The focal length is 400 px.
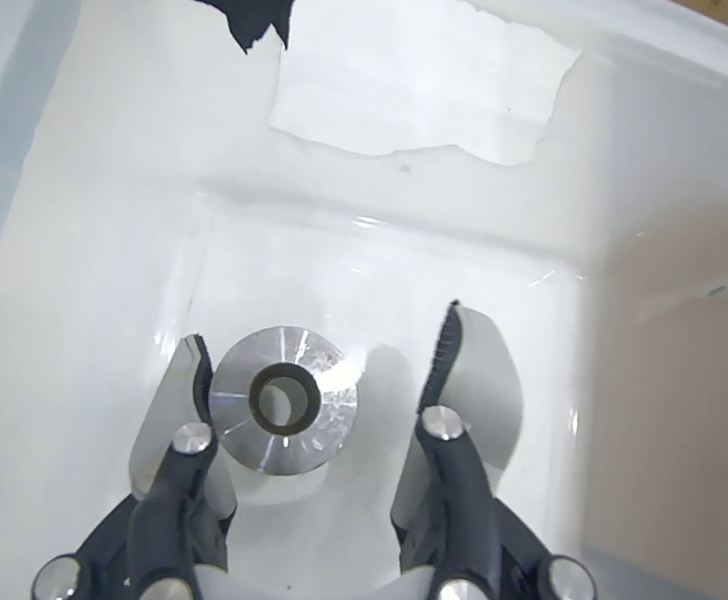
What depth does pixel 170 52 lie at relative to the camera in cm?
10.5

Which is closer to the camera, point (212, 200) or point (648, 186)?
point (648, 186)

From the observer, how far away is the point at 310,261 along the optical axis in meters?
0.16

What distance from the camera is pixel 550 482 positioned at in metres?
0.16

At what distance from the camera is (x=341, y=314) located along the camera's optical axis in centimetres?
15.9

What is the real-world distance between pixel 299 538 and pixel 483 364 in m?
0.10

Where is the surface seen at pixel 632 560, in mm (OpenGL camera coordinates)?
(89, -86, -125)

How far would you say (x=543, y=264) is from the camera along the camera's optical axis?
0.590 ft

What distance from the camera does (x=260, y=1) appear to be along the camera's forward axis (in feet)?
0.30

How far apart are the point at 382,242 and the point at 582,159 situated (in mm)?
76

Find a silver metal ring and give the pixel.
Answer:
(320, 428)

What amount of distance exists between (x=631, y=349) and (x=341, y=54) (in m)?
0.14

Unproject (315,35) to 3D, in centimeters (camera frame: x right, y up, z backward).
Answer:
(-1.2, 6.3, -9.8)

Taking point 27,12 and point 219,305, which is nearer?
point 27,12

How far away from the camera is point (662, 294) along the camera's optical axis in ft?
0.48

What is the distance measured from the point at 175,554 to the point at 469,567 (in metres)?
0.05

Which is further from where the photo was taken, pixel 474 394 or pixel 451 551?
pixel 474 394

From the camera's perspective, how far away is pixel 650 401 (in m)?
0.14
